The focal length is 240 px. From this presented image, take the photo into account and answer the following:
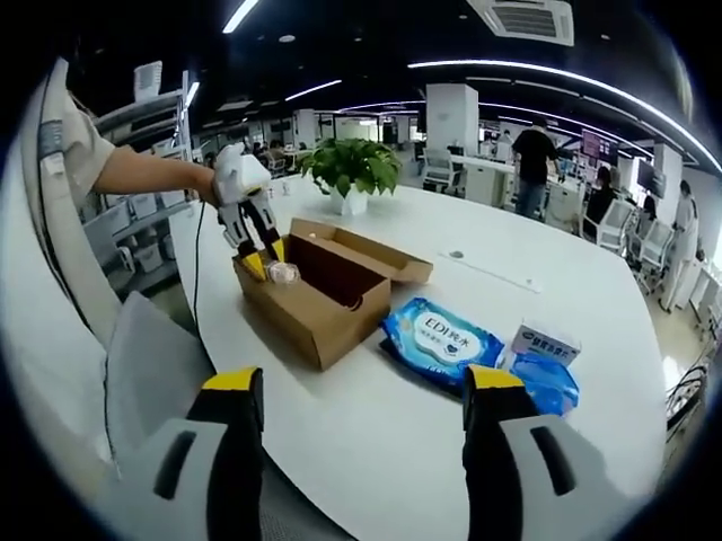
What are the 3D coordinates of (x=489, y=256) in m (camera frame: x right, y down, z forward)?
(0.351, -0.028, 0.591)

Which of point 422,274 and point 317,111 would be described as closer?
point 422,274

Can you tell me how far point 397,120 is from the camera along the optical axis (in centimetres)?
545.5

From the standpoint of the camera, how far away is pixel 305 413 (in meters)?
0.260

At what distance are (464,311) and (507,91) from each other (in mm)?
6339

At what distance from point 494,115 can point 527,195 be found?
4525 millimetres

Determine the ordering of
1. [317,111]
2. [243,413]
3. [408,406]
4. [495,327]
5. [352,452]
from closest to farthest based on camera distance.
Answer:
1. [243,413]
2. [352,452]
3. [408,406]
4. [495,327]
5. [317,111]

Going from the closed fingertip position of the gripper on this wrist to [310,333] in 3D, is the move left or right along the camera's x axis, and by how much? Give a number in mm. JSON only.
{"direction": "left", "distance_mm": 74}

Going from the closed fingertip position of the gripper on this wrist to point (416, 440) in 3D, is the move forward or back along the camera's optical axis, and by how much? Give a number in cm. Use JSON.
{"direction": "forward", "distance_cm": 9.5}

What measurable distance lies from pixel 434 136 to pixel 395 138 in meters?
1.182

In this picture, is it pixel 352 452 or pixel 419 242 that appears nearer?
pixel 352 452

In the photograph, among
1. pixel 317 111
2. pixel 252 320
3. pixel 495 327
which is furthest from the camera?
pixel 317 111

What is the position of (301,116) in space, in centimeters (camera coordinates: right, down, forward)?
(-171.6, -426.8, 563.2)

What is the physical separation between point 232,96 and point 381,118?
13.037ft

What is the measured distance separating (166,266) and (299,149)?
511.2 centimetres

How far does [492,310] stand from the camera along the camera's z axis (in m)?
0.410

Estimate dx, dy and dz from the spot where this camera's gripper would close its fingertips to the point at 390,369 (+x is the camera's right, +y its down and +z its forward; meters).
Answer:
(0.030, 0.094, 0.193)

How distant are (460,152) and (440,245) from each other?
5.023 m

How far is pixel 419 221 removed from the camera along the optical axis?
2.680 feet

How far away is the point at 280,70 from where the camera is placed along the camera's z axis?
10.782ft

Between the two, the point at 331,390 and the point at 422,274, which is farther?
the point at 422,274

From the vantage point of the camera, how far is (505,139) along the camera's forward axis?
4.410m

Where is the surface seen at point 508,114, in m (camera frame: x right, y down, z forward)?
(3.926, -4.094, 4.499)

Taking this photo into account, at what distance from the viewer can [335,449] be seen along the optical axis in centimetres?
21.8

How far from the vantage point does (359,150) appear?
730mm

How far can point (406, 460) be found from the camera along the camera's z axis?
20.0 centimetres

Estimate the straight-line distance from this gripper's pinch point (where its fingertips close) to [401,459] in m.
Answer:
0.185
